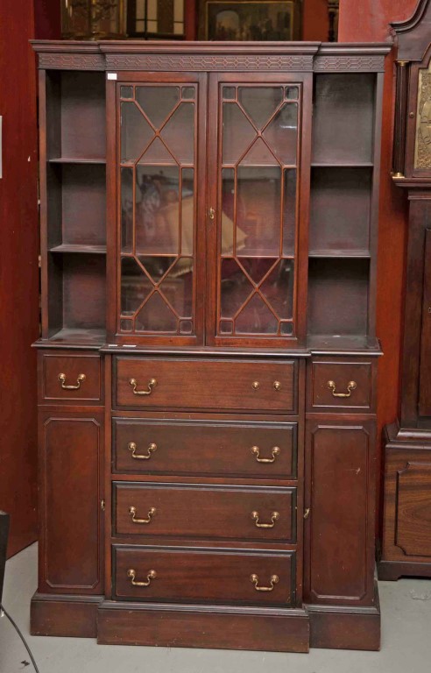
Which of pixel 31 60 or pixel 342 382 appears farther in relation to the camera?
pixel 31 60

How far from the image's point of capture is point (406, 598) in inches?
142

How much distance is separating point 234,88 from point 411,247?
100cm

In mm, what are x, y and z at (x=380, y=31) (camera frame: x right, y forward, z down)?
(651, 3582, -1200)

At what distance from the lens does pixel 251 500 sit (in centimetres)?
325

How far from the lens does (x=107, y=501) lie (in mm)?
3285

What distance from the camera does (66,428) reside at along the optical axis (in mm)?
3279

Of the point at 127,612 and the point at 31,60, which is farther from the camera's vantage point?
the point at 31,60

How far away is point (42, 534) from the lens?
332 cm

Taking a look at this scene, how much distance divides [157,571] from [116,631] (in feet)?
0.85

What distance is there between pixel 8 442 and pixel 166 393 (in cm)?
96

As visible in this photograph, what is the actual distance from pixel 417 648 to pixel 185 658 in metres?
0.83

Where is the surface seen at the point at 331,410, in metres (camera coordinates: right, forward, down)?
(0.41, 3.22, 0.26)

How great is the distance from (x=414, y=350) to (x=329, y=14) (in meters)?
3.45

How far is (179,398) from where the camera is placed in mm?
3229

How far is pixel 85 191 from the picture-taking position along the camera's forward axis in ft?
11.3

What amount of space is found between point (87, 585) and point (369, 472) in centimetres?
111

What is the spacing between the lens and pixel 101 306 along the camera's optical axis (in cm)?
352

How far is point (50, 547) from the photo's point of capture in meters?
3.33

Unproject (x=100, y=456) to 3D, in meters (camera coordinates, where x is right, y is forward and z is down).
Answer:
(-0.42, 3.29, 0.44)
